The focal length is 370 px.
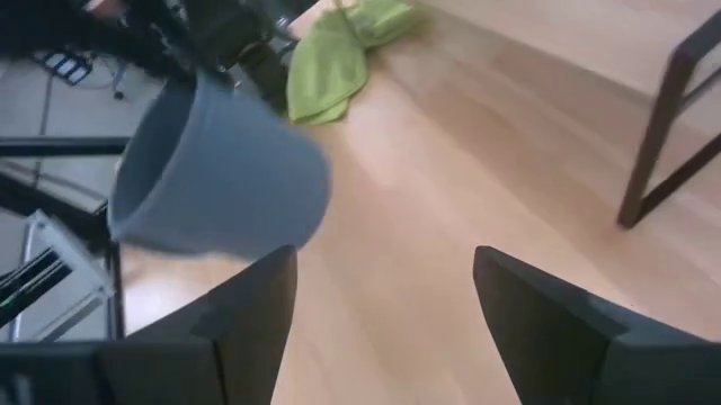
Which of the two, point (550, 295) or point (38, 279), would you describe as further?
point (38, 279)

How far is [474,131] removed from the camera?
0.393m

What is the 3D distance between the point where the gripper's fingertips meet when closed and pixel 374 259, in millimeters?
262

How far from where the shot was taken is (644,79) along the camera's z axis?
185 millimetres

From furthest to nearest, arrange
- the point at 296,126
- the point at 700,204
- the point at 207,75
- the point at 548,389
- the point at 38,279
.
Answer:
the point at 38,279
the point at 296,126
the point at 700,204
the point at 207,75
the point at 548,389

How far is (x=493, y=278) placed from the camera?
0.311 ft

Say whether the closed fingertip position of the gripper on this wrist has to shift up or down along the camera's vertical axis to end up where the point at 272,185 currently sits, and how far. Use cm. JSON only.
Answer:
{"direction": "up", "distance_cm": 2.6}

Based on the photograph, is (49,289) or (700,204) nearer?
(700,204)

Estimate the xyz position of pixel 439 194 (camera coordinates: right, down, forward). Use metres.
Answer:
(0.082, -0.007, 0.373)

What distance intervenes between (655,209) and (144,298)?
1.867ft

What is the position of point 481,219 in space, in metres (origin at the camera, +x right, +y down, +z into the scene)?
(0.114, 0.017, 0.341)

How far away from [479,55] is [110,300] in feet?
1.925

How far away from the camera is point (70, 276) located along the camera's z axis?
0.576m

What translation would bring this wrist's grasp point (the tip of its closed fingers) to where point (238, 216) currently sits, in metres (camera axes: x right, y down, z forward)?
(-0.067, -0.011, 0.063)

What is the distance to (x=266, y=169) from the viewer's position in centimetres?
17.4

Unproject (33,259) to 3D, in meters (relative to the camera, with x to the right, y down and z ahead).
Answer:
(-0.546, 0.098, 0.606)

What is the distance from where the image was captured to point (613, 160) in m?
0.317

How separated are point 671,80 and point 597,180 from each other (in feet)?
0.549

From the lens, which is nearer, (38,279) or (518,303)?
(518,303)

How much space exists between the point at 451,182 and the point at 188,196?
0.276m

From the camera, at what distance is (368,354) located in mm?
324

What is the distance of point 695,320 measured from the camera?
24.4 centimetres

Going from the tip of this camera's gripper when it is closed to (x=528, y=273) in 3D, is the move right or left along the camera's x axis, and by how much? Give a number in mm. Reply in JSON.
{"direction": "right", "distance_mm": 29}

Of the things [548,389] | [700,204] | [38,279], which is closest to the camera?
[548,389]

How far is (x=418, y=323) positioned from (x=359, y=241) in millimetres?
106

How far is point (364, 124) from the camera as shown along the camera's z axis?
469 millimetres

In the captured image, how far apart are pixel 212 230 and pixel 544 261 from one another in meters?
0.260
